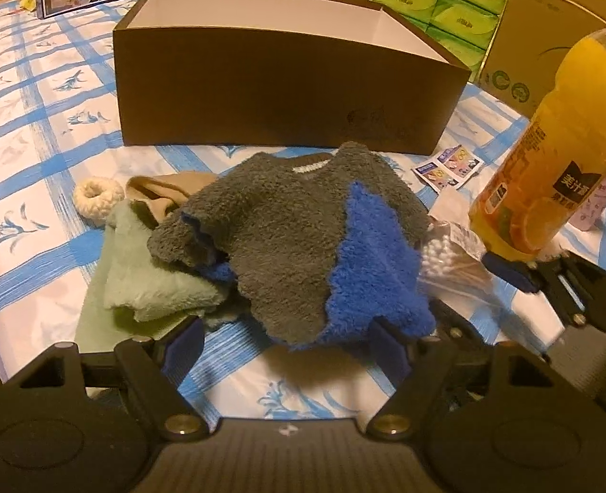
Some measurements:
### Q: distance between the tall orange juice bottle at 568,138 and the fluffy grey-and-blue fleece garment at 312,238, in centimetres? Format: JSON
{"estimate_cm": 21.8}

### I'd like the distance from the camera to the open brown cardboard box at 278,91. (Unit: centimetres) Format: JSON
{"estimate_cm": 29.2}

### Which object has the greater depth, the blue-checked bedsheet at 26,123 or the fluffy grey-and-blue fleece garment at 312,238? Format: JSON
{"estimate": "blue-checked bedsheet"}

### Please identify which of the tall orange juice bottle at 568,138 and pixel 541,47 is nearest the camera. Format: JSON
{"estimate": "tall orange juice bottle at 568,138"}

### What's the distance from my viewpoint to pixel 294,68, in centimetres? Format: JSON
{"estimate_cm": 27.6}

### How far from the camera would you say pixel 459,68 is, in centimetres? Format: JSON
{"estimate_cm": 30.1}

